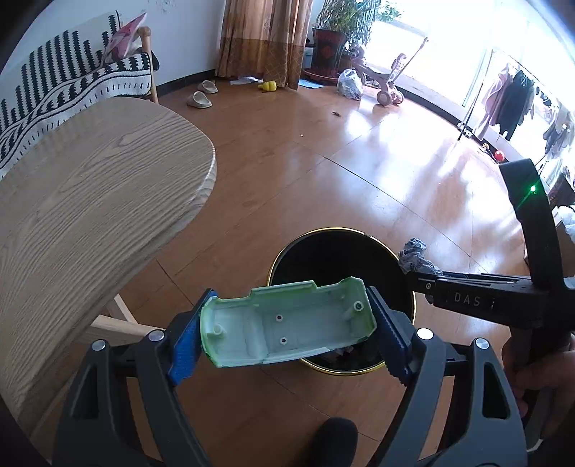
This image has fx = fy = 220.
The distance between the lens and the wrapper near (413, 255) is 0.20 m.
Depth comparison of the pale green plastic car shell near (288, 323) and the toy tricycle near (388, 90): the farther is the toy tricycle.
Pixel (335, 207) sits 0.78 m from the camera.
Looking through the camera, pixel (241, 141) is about 0.97 m away.
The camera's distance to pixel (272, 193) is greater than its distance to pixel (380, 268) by 0.38 m.
